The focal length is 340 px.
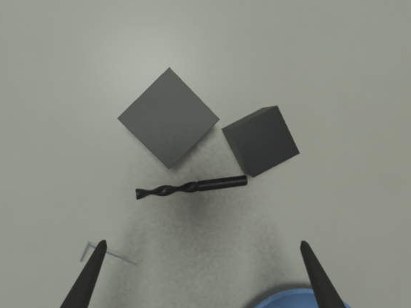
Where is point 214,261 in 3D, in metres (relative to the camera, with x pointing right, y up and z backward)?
(0.007, -0.083, -0.262)

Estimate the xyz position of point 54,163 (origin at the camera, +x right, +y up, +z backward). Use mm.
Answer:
(-108, -7, -242)

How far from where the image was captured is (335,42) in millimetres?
256

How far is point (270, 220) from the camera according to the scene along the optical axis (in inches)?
10.38

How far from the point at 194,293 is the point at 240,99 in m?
0.153

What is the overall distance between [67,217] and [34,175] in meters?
0.038

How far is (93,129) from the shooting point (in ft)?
0.797

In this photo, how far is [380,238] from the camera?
0.275 m

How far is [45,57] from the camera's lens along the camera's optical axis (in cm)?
23.5

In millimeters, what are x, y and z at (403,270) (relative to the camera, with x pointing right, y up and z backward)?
(162, -96, -280)

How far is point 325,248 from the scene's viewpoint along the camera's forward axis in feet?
0.888

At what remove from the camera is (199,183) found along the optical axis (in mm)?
248

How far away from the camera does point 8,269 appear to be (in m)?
0.246

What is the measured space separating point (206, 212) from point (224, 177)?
0.099ft

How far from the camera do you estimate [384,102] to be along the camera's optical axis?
0.265 meters

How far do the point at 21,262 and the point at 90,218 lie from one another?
59 mm
